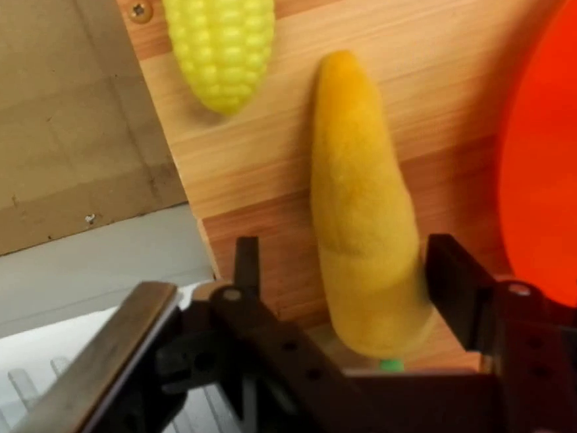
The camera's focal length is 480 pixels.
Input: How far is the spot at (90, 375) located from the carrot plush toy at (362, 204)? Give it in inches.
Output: Looks like 3.6 in.
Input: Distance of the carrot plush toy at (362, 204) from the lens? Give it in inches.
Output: 5.9 in or so.
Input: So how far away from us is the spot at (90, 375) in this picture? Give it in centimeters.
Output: The depth is 9.1 cm.
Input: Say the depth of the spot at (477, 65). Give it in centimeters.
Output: The spot at (477, 65) sits about 17.2 cm away.
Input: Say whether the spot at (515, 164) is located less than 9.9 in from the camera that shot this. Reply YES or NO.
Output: YES
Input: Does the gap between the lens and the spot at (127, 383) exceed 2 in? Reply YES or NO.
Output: YES
